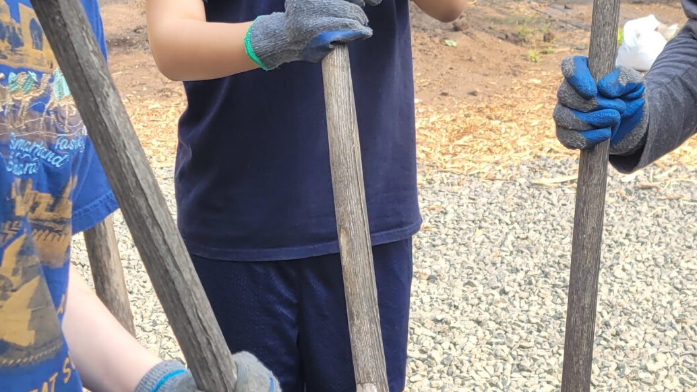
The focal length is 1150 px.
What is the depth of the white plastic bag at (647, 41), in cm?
588.3
